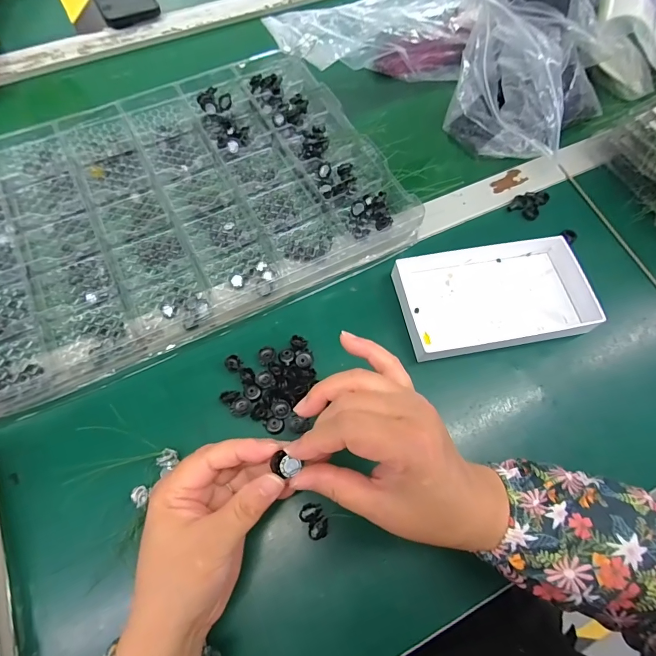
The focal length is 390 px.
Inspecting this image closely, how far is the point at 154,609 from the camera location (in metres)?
0.195

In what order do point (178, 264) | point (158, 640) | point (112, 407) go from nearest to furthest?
point (158, 640) → point (112, 407) → point (178, 264)

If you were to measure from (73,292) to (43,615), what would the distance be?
26.3cm

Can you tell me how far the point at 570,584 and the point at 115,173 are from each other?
53.4cm

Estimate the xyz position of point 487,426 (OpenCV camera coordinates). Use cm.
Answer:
(14.0, 8.8, 34.0)

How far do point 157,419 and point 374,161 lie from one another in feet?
1.118

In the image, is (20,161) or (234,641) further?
(20,161)

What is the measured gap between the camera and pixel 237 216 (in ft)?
1.347

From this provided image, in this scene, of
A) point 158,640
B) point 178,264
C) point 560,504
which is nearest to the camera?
point 158,640

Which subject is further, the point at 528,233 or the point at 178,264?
the point at 528,233

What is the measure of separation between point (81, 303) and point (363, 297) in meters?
0.264

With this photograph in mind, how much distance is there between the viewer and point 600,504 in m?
0.250

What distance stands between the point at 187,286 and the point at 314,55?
0.327 metres

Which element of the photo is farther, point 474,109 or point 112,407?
point 474,109

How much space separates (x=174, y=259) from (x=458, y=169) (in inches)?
16.94

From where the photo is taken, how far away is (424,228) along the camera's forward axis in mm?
427

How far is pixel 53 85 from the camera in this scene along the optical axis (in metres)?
0.538

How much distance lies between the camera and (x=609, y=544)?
23.5 centimetres

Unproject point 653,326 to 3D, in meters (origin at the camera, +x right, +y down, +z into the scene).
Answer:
(0.321, -0.001, 0.387)

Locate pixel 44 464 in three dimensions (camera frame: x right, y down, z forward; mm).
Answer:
(-230, 111, 304)

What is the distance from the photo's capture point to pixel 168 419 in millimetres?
331

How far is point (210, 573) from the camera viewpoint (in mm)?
199

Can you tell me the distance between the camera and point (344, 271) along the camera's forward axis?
40.3 cm
